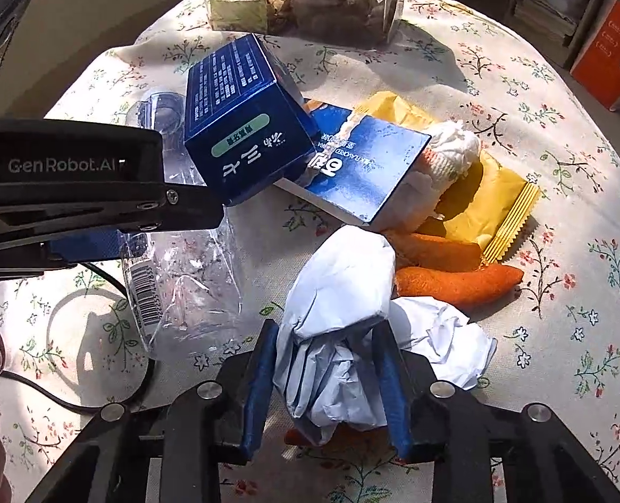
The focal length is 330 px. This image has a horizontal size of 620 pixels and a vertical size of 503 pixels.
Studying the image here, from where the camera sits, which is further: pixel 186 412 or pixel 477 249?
pixel 477 249

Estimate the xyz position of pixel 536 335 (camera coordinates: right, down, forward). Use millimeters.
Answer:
(126, 48, 147)

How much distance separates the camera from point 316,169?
15.9 cm

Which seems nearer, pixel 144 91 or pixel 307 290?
pixel 307 290

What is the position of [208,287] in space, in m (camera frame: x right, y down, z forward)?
(-0.042, 0.015, 0.132)

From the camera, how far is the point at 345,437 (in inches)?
5.42

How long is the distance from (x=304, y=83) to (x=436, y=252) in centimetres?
16.9

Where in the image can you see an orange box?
(616, 56)

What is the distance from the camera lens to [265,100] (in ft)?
0.456

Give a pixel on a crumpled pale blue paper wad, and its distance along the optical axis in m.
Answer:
(339, 295), 0.103 m

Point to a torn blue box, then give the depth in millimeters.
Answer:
[359,167], 149 millimeters

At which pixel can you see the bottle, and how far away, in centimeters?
(184, 284), 13.1 centimeters

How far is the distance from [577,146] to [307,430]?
0.293m

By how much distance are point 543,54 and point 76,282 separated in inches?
46.43

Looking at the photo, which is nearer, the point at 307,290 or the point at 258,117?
the point at 307,290

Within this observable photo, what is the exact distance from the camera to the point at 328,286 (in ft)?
0.351

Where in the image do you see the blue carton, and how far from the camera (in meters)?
(243, 125), 0.143 meters

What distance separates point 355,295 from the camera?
10.0 cm

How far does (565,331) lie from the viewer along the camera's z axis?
14.6cm

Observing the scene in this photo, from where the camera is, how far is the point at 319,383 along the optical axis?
0.103 metres

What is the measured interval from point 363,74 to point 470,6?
1050mm

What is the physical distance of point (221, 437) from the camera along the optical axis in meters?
0.067
